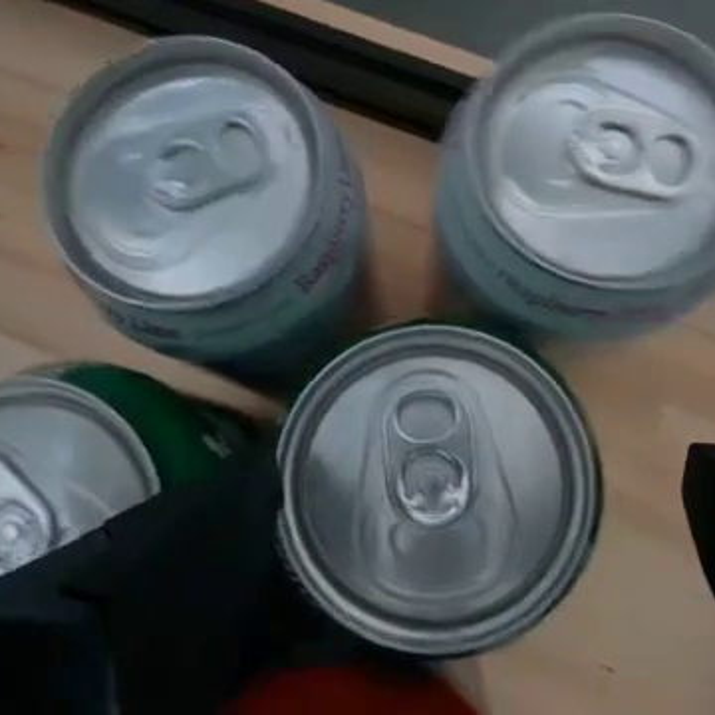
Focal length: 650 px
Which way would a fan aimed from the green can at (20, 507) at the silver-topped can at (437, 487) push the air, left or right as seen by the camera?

right

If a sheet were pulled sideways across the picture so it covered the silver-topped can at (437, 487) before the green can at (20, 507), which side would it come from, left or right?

right

